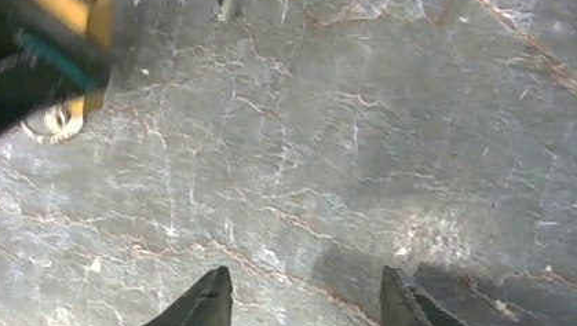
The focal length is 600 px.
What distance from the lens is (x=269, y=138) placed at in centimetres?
18.0

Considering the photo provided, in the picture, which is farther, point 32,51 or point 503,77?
point 32,51

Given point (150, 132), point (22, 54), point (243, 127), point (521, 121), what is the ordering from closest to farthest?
point (521, 121) → point (22, 54) → point (243, 127) → point (150, 132)

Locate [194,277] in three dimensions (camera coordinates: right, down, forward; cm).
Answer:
(-3.0, 3.8, 19.3)

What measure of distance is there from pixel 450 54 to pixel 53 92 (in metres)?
0.11

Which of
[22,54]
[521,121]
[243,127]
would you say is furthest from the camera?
[243,127]

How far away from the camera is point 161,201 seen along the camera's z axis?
0.668 feet

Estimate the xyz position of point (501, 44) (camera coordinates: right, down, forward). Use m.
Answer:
(0.051, -0.028, 0.143)

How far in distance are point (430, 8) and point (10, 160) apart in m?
0.19

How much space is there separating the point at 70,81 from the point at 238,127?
5.1 cm

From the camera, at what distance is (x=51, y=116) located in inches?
9.52

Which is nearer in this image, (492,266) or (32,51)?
(492,266)

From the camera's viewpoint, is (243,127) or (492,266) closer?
(492,266)

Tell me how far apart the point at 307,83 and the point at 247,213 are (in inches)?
1.71

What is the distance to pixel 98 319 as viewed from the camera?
219 mm

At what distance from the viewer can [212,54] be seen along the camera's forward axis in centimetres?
19.5

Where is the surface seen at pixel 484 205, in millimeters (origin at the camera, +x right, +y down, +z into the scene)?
(47, 10, 142)

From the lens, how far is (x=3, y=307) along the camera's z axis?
25.4 cm

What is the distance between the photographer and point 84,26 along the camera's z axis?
0.588ft

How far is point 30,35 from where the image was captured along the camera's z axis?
0.16 m

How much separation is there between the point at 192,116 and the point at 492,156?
0.10 metres

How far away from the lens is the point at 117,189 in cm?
21.7

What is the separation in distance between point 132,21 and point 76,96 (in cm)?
4.3
